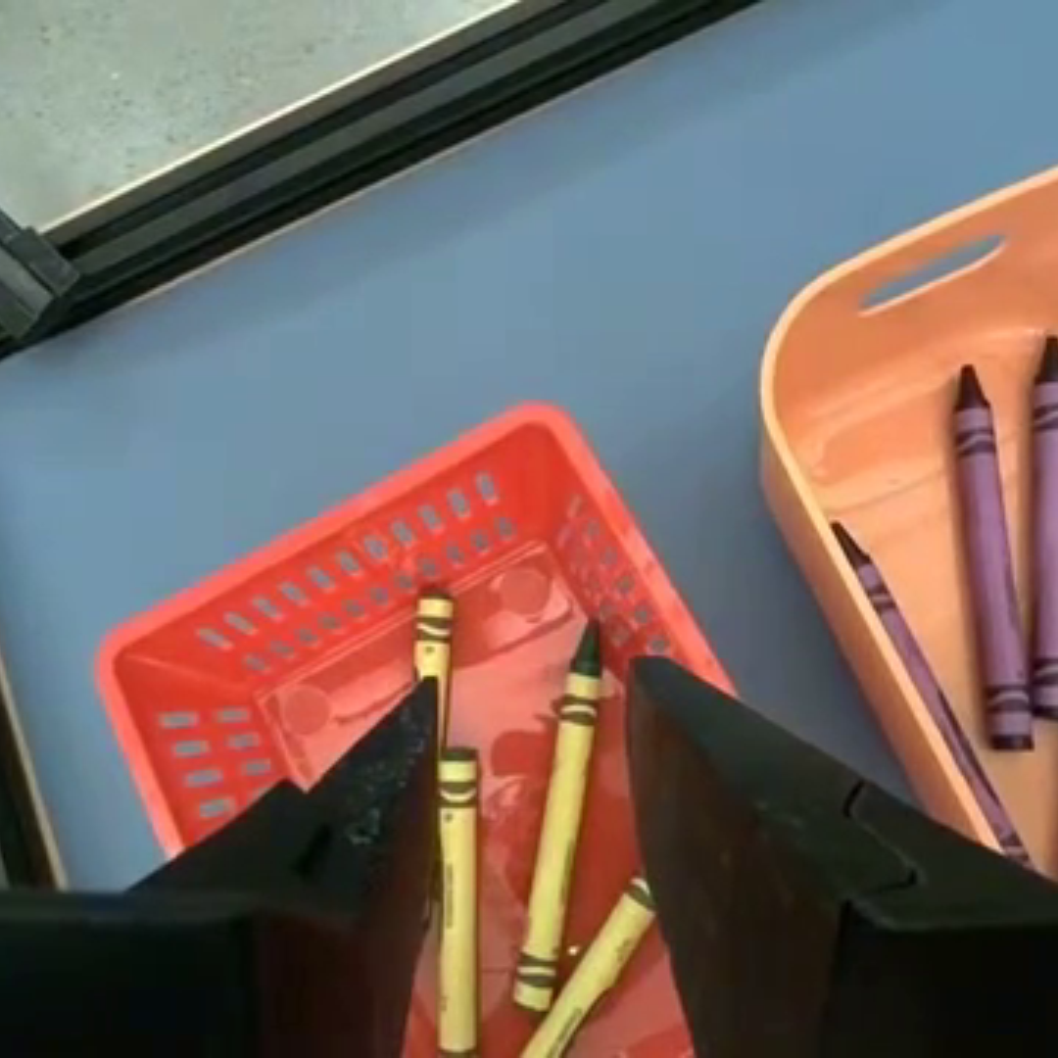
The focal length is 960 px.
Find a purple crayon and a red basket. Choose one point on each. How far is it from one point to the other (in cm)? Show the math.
Purple crayon: at (977, 445), depth: about 22.6 cm
Red basket: at (257, 671), depth: about 24.0 cm
Difference across the image: about 18.3 cm
Depth difference = 24.0 - 22.6 = 1.4 cm
Distance = sqrt(difference across the image^2 + depth difference^2) = sqrt(18.3^2 + 1.4^2) = 18.4 cm
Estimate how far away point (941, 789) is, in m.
0.18
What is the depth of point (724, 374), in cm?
25.3
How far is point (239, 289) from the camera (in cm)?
28.1
